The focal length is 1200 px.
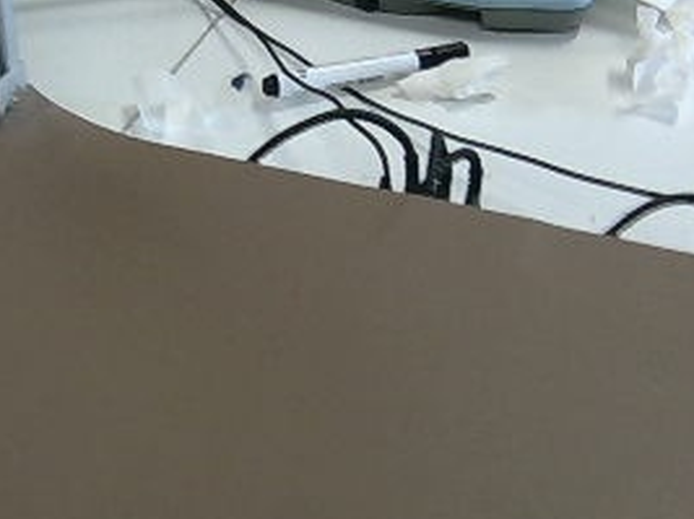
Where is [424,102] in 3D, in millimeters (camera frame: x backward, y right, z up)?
(-766, 49, 99)

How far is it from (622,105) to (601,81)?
2.8 cm

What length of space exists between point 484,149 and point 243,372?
34.7 cm

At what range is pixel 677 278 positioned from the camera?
480mm

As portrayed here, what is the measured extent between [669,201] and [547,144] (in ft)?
0.30

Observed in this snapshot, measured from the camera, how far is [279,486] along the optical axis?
383mm

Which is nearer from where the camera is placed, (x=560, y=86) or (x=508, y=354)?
(x=508, y=354)

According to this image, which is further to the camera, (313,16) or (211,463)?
(313,16)

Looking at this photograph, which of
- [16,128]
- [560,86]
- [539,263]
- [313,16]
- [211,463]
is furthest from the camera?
[313,16]

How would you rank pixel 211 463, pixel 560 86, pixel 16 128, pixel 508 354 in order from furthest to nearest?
pixel 560 86 → pixel 16 128 → pixel 508 354 → pixel 211 463

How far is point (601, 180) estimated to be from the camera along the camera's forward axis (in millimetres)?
712

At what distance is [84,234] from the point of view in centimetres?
47.8

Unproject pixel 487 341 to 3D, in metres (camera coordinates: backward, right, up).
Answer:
(-0.444, 0.051, -0.030)

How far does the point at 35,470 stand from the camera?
381 millimetres

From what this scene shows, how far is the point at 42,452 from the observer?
38.7 centimetres

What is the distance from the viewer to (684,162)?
0.73m

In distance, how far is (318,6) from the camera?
85.6 cm

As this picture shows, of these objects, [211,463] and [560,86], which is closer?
[211,463]

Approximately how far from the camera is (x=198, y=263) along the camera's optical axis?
0.47m

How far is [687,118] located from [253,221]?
0.38m

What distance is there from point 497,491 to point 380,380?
0.06 m

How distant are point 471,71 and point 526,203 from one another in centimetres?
12.2

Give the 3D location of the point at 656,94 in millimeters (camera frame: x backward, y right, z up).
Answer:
(-781, 196, 105)
